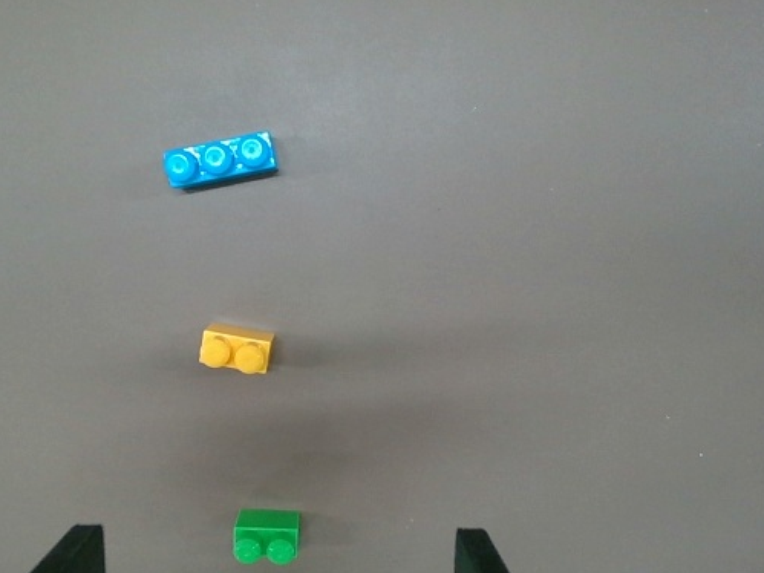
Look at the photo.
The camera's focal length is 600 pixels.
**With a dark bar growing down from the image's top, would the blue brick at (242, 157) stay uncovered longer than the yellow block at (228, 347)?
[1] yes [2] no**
2

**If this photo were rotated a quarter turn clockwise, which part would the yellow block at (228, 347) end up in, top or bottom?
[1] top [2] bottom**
1

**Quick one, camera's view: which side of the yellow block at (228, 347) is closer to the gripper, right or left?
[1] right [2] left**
1

